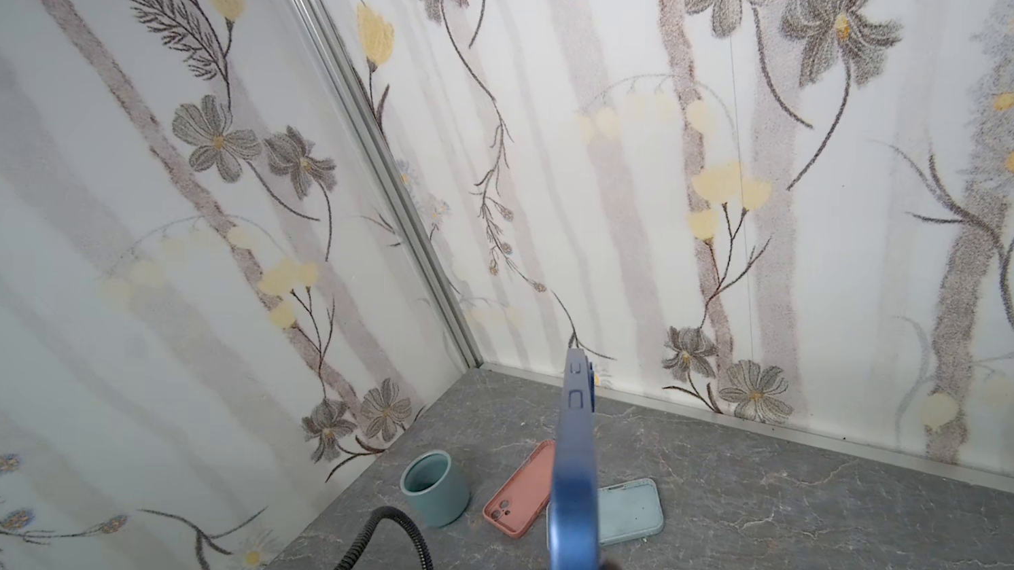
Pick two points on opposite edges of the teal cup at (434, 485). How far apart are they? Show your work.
Real span: about 10.2 cm
Edges: (416, 458), (456, 518)
Apparent span = sqrt((456 - 416)^2 + (518 - 458)^2) = 72 px
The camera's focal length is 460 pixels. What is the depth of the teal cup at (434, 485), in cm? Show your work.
Distance = focal length * real span / apparent span = 460 * 10.2 / 72 = 65.2 cm
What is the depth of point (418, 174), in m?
0.80
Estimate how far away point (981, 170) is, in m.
0.41
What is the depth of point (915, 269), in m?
0.48
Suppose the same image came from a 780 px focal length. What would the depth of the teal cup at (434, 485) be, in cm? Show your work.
Distance = focal length * real span / apparent span = 780 * 10.2 / 72 = 110.5 cm
